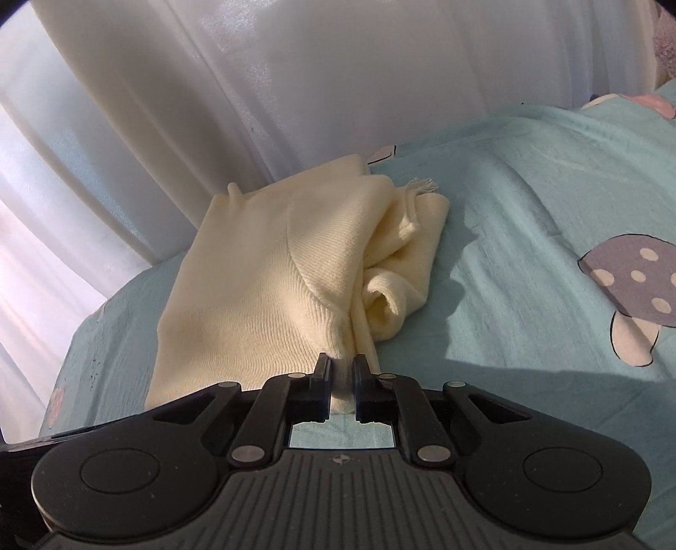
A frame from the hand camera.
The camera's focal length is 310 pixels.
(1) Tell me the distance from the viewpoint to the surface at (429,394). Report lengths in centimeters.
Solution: approx. 8.9 cm
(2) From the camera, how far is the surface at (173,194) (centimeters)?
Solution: approx. 41.0 cm
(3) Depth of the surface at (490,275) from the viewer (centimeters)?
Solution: approx. 18.5 cm
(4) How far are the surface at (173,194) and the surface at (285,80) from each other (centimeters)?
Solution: approx. 23.1 cm
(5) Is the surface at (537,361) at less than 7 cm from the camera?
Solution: no
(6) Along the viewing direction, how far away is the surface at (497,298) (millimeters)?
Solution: approx. 172 mm
